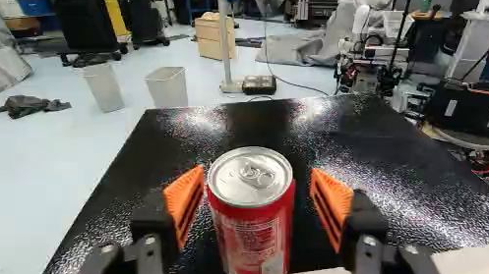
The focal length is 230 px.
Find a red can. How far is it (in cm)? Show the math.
Pixel: (253, 230)
Edge pixels: (216, 229), (292, 210)
Size in the image = √((292 - 216)² + (229 - 210)²) = 78 px
Real size ≈ 5.0 cm
Distance = focal length · real size / size in the image = 230 · 5.0 / 78 = 14.7 cm
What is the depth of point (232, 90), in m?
2.503
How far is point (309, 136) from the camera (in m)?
0.371
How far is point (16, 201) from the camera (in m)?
1.280
